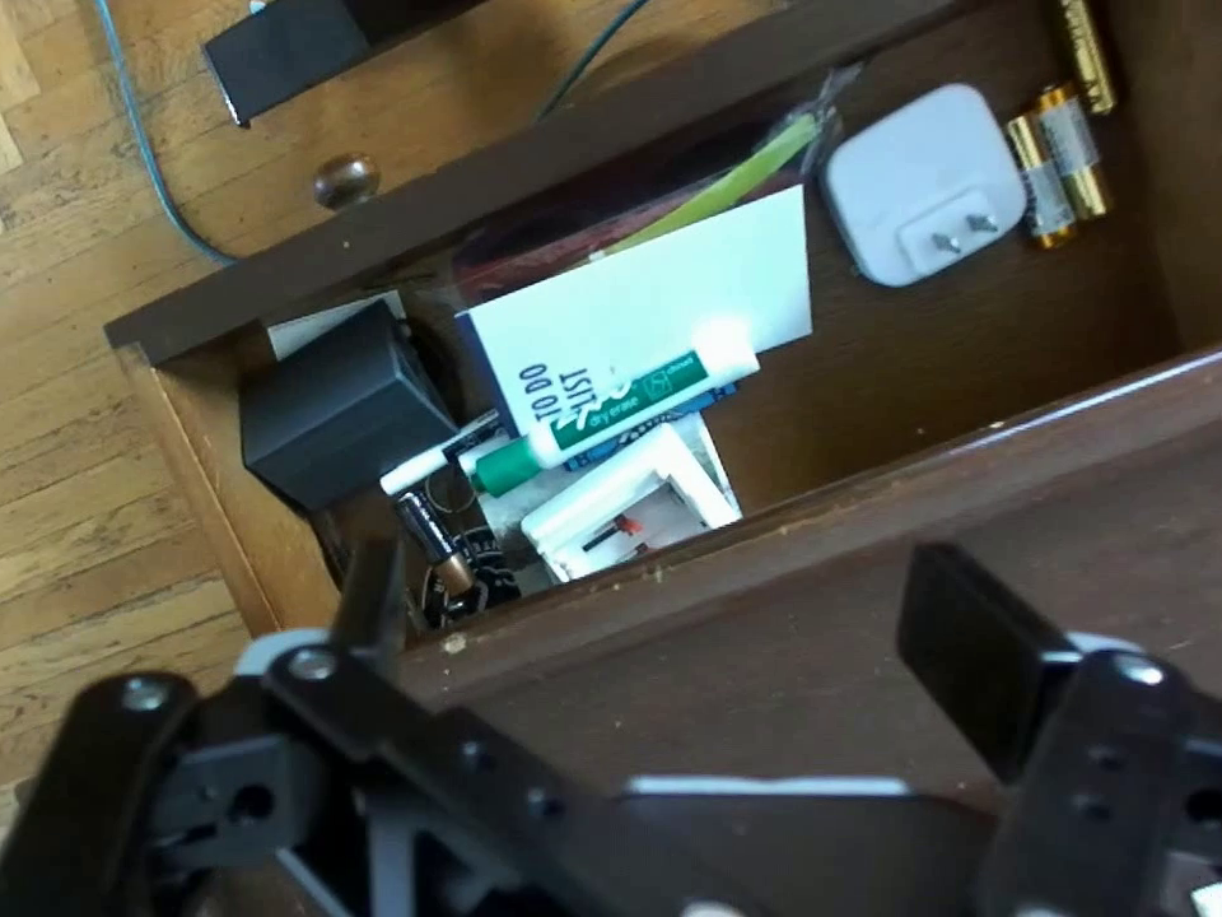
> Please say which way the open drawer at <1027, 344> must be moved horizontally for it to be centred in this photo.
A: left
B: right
A
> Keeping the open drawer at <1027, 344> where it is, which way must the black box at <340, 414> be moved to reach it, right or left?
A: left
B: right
B
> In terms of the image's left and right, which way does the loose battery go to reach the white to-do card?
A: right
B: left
A
